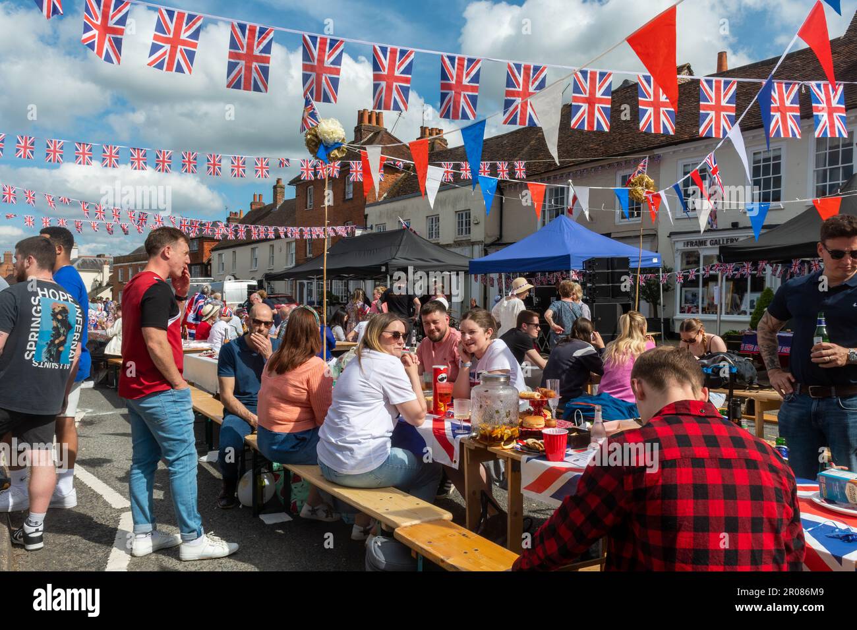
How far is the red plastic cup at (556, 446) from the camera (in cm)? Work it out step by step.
Edges: (554, 427), (554, 461)
Real span ≈ 18.0 cm
Apparent span = 461 − 427 = 34 px
Focal length ≈ 570 px
Distance = focal length × real span ÷ apparent span = 570 × 18.0 ÷ 34 = 301.8 cm
